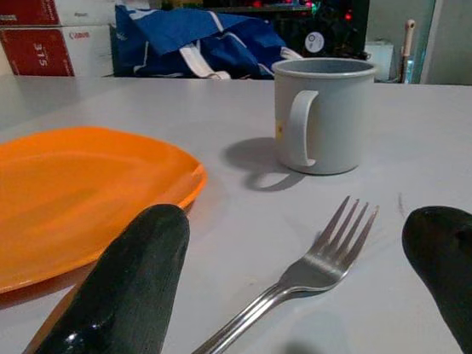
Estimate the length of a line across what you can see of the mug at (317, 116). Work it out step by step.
Actual size ≈ 6.8 cm
Opposite edges: (275, 116), (365, 116)
Size in pixels = 365 − 275 = 90 px
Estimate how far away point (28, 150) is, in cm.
30.2
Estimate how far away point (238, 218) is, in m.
0.22
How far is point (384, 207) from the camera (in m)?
0.23
